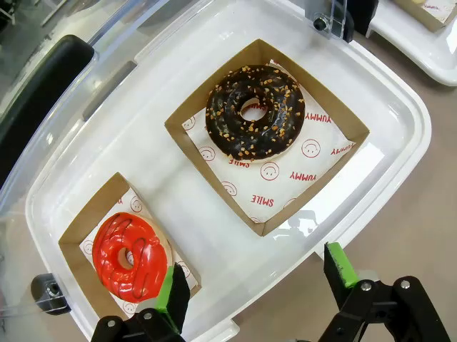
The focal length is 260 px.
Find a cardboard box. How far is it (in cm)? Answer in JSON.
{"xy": [258, 53], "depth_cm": 24.1}
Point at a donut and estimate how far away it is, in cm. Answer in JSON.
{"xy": [243, 139], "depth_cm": 21.8}
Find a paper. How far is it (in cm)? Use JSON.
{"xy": [131, 204], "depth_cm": 26.3}
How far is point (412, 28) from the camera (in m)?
0.221
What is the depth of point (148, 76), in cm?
28.8
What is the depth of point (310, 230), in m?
0.226
